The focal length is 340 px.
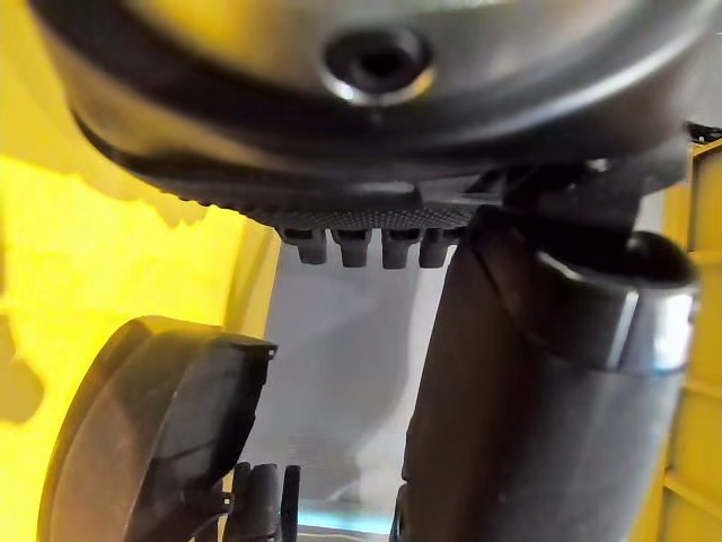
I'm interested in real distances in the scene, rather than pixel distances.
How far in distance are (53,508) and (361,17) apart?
226 millimetres

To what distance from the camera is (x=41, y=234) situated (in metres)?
0.120

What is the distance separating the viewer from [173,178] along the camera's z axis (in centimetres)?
5.7

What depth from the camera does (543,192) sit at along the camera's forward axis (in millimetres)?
51

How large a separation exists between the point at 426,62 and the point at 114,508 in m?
0.217

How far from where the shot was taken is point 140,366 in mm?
178

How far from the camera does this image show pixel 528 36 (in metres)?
0.037

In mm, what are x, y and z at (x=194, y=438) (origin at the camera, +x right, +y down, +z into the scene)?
(-110, 91, 204)

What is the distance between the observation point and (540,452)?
0.154 ft

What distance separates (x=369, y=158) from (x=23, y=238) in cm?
13.7

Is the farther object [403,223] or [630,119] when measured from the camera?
[403,223]

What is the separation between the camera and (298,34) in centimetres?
3.8

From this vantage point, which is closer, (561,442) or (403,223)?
(561,442)

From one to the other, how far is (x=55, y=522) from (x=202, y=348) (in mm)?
97

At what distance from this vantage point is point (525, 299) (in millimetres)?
47

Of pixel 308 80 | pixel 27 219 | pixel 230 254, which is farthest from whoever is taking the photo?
pixel 230 254

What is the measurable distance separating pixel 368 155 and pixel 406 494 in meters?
0.076

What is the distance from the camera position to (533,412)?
4.6cm

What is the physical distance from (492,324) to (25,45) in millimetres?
157

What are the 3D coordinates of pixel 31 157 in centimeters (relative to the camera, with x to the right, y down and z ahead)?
(-11.5, -4.4, 10.9)

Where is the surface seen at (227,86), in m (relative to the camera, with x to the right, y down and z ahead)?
(-0.018, -0.025, 0.042)

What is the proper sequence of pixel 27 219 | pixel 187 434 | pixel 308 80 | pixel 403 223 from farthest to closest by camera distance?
pixel 187 434 > pixel 27 219 > pixel 403 223 > pixel 308 80

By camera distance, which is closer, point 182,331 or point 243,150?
point 243,150
